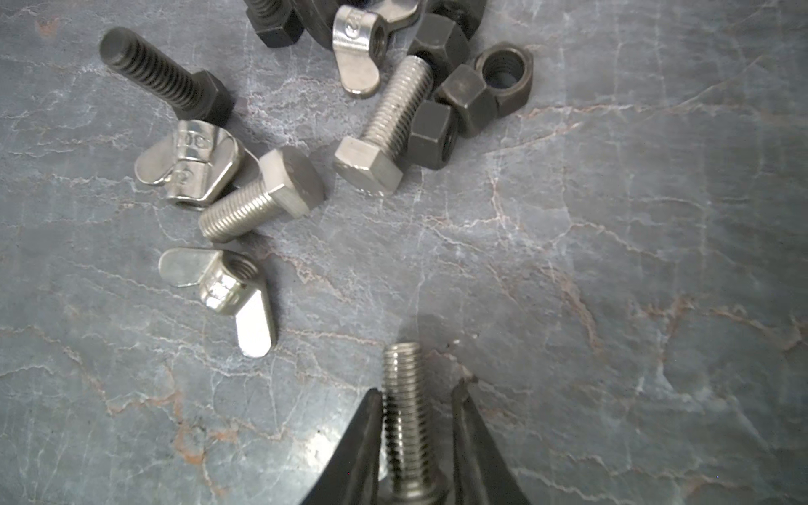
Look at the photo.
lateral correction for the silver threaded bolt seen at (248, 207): left
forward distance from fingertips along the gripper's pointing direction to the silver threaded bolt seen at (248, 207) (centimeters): 4.4
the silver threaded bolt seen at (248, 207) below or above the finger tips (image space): above
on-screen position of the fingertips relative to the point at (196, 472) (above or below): above
